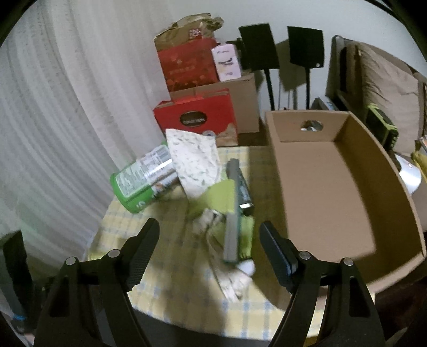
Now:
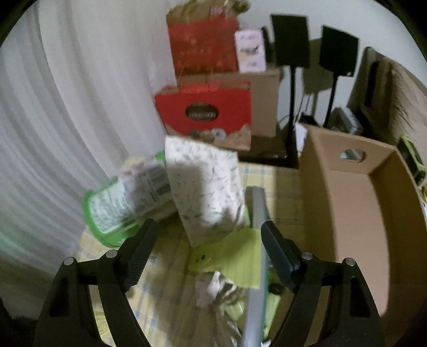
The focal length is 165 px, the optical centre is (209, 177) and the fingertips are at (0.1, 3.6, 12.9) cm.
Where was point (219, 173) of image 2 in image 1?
[203, 149]
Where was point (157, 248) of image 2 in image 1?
[164, 210]
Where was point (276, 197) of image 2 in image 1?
[249, 166]
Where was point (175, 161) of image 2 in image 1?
[173, 142]
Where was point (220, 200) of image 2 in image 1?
[205, 164]
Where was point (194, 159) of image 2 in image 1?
[185, 140]
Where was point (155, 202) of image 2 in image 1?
[162, 170]
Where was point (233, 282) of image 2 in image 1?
[217, 212]
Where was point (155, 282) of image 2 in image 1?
[163, 232]
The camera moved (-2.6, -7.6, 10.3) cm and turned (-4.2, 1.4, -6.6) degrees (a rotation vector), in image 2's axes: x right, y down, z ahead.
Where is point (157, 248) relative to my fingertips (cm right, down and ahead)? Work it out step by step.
Match in image 1: (164, 210)
Lens distortion: too large to triangulate
Estimated depth ≈ 22.5 cm
Right of the camera ≈ -7.9 cm
Down from the camera ≈ 10.9 cm
Offset = (right, down, depth) − fingertips = (-7.9, 10.9, 22.5) − (0.1, 3.6, 12.9) = (-8.0, 7.3, 9.6) cm
Between the fingers? no
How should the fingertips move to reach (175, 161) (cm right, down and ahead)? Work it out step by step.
Match in image 1: (173, 142)
Lens distortion: small
Without the rotation = (173, 142) rotated by (4.2, -1.4, 6.6) degrees = (173, 125)
Disparity in y = 125 − 161 = -36 px
Pixels from centre = 125 − 177 = -52 px
Depth = (focal length × move down − pixels from centre × move ahead) / disparity = (165 × (-7.6) − (-52) × 10.3) / (-36) = (-1254 − (-535.6)) / (-36) = -718.4 / (-36) = 20.0 cm
Right of the camera = (x − centre x) × depth / focal length = (175 − 209) × 20.0 / 165 = -4.1 cm
Down from the camera = (y − centre y) × depth / focal length = (161 − 177) × 20.0 / 165 = -1.9 cm
Offset = (right, down, depth) − fingertips = (-4.1, -1.9, 20.0) − (0.1, 3.6, 12.9) = (-4.2, -5.5, 7.1) cm
Between the fingers? no
